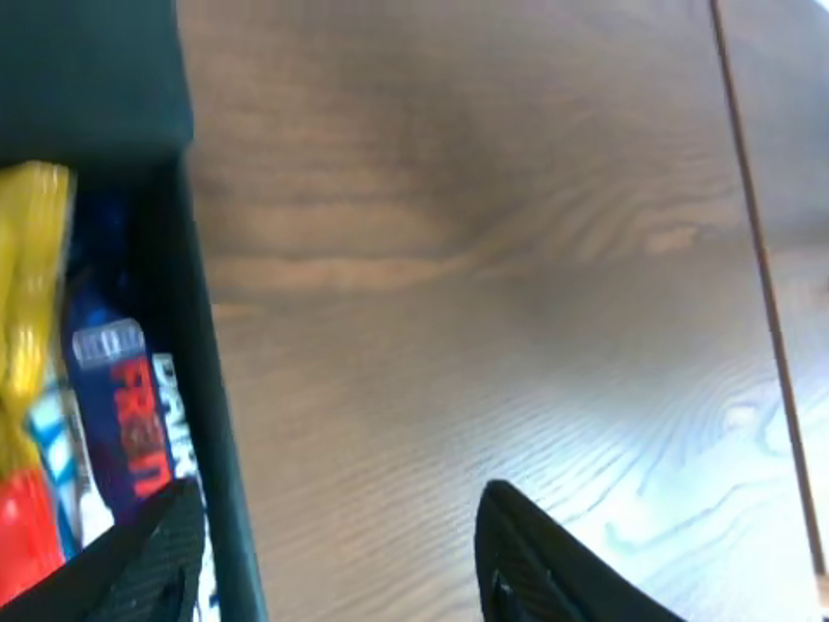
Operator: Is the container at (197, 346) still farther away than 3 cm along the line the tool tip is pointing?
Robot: yes
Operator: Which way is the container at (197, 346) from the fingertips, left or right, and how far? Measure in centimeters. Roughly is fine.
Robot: 4 cm left
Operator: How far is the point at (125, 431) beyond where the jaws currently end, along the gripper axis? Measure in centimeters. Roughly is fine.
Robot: approximately 4 cm
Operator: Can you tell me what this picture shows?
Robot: A dark open container holding colourful packaged items sits on a wood-grain surface, with two black gripper fingers at the bottom edge.
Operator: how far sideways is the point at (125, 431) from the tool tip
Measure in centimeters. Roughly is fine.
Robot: 5 cm left
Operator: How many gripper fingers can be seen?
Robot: Two
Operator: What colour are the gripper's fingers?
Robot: Black
